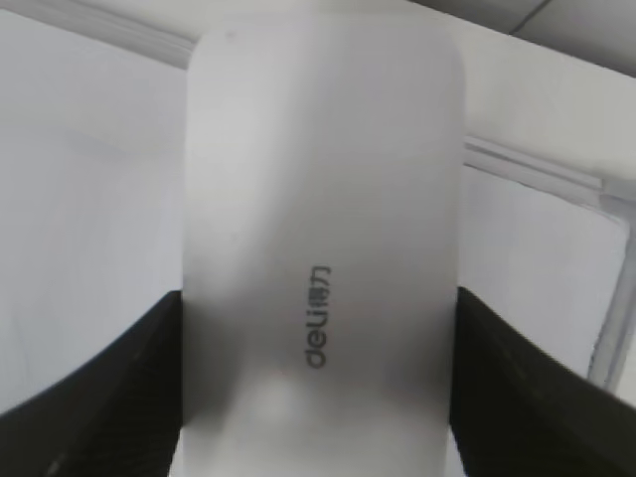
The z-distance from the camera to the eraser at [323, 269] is 10.4 centimetres.
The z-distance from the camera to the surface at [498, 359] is 8.6 centimetres.
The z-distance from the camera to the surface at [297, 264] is 10.4 centimetres.
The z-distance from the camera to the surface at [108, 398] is 7.4 centimetres.
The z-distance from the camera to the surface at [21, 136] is 28.8 centimetres.
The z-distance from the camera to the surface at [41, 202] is 28.7 centimetres.
